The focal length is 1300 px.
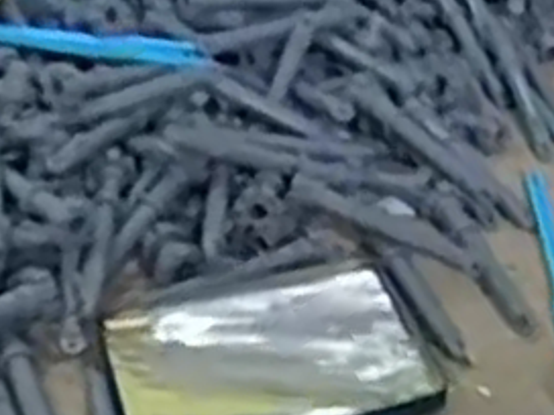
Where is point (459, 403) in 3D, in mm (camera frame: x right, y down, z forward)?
(75, 82, 541)

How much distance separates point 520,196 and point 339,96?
104 millimetres

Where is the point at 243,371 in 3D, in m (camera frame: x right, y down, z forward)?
(-0.013, 0.069, 0.564)

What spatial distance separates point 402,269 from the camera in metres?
0.599

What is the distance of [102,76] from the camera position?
657 millimetres

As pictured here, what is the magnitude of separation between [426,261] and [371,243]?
30 millimetres

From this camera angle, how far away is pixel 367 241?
61.7 cm

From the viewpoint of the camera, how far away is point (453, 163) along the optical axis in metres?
0.651

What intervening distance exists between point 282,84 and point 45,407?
0.732ft

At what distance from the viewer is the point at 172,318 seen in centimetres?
58.5

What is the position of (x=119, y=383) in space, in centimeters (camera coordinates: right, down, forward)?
(-6.3, 7.2, 55.9)

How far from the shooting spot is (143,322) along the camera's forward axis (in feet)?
1.910

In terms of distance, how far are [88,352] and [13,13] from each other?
0.210m

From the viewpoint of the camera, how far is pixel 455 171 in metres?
0.648

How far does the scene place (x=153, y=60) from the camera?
681mm

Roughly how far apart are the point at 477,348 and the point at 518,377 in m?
0.023

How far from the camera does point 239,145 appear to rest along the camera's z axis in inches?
24.64

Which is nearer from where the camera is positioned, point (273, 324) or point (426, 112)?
point (273, 324)

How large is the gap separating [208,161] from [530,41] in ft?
0.734
